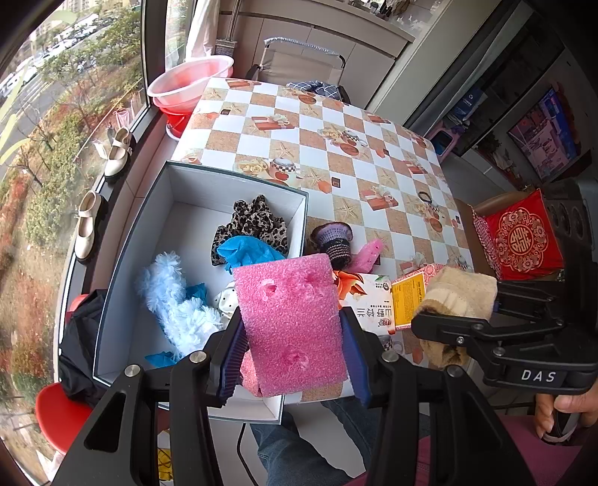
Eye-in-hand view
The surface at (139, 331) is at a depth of 0.255 meters.
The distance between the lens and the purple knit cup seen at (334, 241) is 0.349 meters.
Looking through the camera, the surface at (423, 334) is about 0.129 meters away.
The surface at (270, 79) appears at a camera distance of 0.881 meters.
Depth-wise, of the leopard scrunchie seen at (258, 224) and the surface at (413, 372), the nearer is the surface at (413, 372).
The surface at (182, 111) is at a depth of 0.741 meters.
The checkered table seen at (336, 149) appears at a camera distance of 0.501 meters.
